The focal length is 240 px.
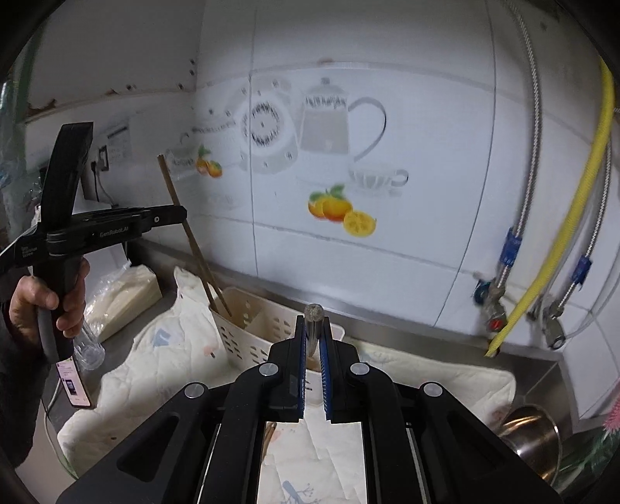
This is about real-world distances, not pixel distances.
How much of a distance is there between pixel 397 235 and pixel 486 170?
15.3cm

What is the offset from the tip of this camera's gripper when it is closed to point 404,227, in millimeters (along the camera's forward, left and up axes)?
(167, -125, 85)

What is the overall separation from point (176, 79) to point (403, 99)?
351mm

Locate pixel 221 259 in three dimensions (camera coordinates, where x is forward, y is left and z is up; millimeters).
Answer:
(473, 182, 10)

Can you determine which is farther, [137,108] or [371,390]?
[137,108]

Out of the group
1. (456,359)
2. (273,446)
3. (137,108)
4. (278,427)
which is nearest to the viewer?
(273,446)

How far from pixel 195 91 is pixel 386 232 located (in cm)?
40.1

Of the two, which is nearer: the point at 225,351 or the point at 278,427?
the point at 278,427

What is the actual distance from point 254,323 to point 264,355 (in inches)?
2.48

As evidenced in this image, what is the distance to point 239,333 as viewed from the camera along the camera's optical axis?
1.013 feet

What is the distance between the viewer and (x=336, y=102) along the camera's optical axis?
0.817 ft

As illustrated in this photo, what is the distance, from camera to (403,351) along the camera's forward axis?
14.26 inches

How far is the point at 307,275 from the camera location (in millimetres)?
402

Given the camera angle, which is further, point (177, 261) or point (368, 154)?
point (177, 261)

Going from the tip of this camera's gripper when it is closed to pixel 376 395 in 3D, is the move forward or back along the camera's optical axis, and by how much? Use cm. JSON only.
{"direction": "back", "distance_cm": 6.5}

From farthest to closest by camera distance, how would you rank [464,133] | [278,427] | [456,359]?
[456,359]
[278,427]
[464,133]

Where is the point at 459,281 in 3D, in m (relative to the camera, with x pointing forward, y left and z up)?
(0.296, -0.218, -0.025)

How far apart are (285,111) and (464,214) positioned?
0.27 metres

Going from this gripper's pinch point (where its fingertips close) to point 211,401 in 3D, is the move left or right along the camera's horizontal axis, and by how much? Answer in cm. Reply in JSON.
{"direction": "left", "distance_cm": 3.3}

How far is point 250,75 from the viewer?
0.26 metres

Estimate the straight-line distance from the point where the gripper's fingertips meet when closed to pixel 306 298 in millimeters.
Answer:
277

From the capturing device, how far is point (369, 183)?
288 millimetres

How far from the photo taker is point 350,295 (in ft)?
1.26

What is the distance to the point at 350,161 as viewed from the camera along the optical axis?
0.28 metres

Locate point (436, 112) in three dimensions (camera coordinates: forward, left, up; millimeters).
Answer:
(208, -149, 177)

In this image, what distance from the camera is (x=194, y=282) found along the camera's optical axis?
18.36 inches

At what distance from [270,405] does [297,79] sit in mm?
343
